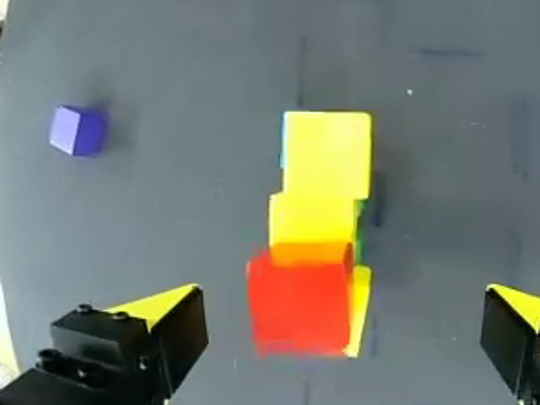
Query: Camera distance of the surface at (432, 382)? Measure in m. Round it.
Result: 0.22
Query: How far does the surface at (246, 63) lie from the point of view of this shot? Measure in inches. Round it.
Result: 9
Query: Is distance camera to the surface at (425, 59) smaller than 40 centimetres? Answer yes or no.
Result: Yes
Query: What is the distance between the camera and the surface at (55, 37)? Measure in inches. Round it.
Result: 11
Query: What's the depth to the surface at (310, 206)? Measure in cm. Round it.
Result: 14
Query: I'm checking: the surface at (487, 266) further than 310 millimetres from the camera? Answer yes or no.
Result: No
